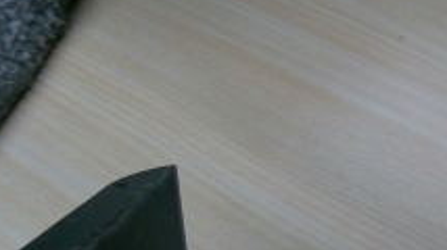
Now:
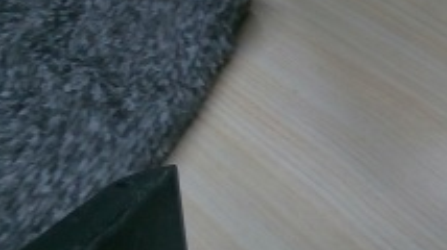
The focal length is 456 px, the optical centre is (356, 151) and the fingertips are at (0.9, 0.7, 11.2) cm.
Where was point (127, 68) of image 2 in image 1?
out of view
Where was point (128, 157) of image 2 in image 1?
out of view
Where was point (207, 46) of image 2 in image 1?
[32, 21]
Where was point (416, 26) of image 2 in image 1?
out of view
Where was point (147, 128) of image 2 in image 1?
out of view
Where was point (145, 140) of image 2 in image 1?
out of view
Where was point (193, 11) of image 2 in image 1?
out of view
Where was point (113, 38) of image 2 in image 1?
out of view
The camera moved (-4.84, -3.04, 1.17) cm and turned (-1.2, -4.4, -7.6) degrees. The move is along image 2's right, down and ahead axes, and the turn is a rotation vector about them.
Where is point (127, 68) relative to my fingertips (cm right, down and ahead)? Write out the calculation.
Same point in image 1: out of view, so can't triangulate
Depth by eye ≈ 16.8 cm
Right of the camera = (x - centre x) × depth / focal length = (127 - 356) × 16.8 / 456 = -8.4 cm
Down from the camera = (y - centre y) × depth / focal length = (68 - 151) × 16.8 / 456 = -3.1 cm
Offset = (right, down, depth) - fingertips = (-8.4, -3.1, 16.8) - (0.9, 0.7, 11.2) = (-9.3, -3.8, 5.6) cm
Between the fingers? no
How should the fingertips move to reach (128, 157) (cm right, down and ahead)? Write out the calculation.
Same point in image 1: out of view, so can't triangulate
Depth by eye ≈ 15.1 cm
Right of the camera = (x - centre x) × depth / focal length = (128 - 356) × 15.1 / 456 = -7.5 cm
Down from the camera = (y - centre y) × depth / focal length = (157 - 151) × 15.1 / 456 = 0.2 cm
Offset = (right, down, depth) - fingertips = (-7.5, 0.2, 15.1) - (0.9, 0.7, 11.2) = (-8.4, -0.5, 3.9) cm
Between the fingers? no
